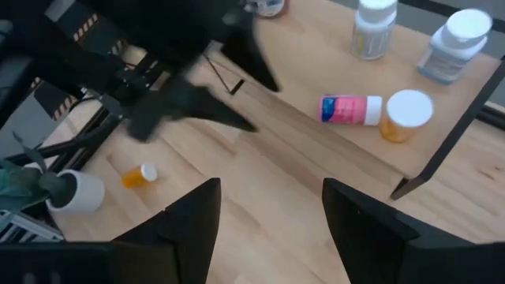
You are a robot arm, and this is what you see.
Query: To reach the pink bottle located at (344,110) from the image centre, should the gripper move towards or away from the image's left edge?
a) away from
b) towards
Result: a) away from
Query: Were the pink bottle located at (344,110) dragged directly toward the gripper, would it drift left or right in this view?
a) left
b) right
Result: a) left
Query: Sorting detections by x ascending, would the white cap located at (409,107) come after or before an object sitting exactly at the image centre?
a) after
b) before
Result: a) after
